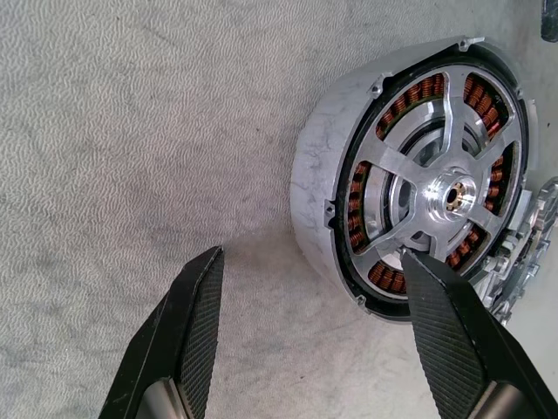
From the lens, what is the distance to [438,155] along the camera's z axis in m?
0.115

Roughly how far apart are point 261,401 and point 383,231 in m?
0.091

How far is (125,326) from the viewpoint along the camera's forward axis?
10.5 cm

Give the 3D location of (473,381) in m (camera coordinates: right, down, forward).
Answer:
(0.039, 0.034, 0.066)

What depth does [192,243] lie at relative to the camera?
109mm

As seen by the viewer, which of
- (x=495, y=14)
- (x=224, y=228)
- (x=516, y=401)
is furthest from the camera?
(x=495, y=14)

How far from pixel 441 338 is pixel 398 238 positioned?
4.4cm

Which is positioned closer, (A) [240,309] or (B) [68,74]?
(B) [68,74]

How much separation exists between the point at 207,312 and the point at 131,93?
0.198ft

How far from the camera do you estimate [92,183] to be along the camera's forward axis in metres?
0.091

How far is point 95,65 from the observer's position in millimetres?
86

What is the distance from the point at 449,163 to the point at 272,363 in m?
0.104

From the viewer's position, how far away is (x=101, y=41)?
0.278 ft

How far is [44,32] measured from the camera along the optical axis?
79mm

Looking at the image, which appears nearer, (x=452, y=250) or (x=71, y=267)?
(x=71, y=267)

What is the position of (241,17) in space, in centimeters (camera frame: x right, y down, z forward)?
(-1.0, -5.6, 10.0)

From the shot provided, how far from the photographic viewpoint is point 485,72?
0.115 metres

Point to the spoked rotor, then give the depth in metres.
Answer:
(453, 195), 0.125 metres
